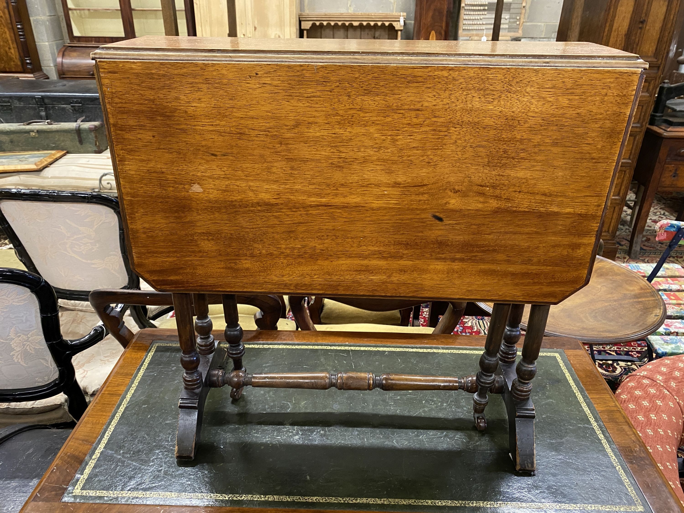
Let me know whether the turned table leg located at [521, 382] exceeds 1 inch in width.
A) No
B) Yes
B
